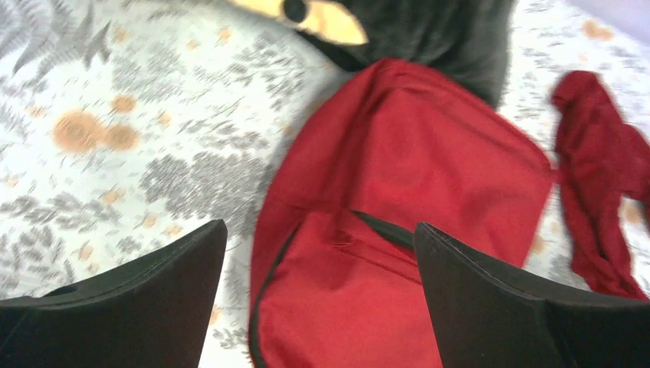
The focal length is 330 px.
* **camera range to the student bag at pixel (399, 192):** 32.4cm.
* **camera range to pixel (348, 60):** 40.3cm.
* **camera range to pixel (262, 215):** 35.8cm.
